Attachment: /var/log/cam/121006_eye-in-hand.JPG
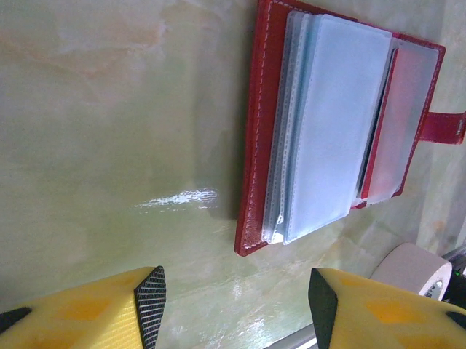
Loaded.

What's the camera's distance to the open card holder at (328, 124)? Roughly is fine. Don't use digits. five inches
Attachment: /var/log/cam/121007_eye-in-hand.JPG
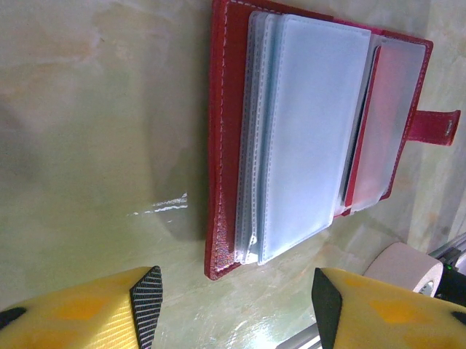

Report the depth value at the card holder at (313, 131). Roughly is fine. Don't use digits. five inches
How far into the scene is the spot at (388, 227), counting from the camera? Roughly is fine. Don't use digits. ten inches
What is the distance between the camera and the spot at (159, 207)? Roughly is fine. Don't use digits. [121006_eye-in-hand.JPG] four inches
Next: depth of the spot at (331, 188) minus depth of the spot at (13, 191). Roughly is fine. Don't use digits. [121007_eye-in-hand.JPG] three inches
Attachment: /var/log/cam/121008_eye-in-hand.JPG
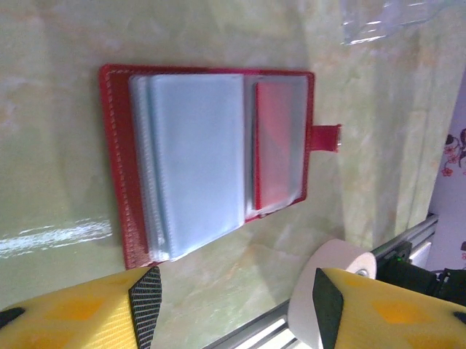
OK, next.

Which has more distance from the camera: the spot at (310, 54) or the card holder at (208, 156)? the spot at (310, 54)
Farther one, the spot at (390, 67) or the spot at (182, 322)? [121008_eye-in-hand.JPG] the spot at (390, 67)
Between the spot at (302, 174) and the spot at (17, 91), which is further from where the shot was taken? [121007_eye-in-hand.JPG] the spot at (302, 174)
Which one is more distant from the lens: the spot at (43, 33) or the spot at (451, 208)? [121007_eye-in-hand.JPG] the spot at (451, 208)
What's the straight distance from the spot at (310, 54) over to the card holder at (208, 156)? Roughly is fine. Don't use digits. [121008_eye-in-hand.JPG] five inches
